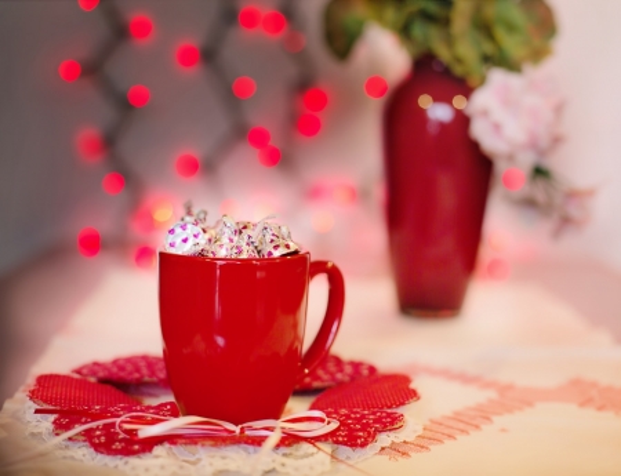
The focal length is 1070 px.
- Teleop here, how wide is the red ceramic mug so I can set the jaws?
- 0.118 meters
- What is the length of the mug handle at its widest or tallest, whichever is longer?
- 0.073 meters
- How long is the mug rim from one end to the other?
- 0.090 meters
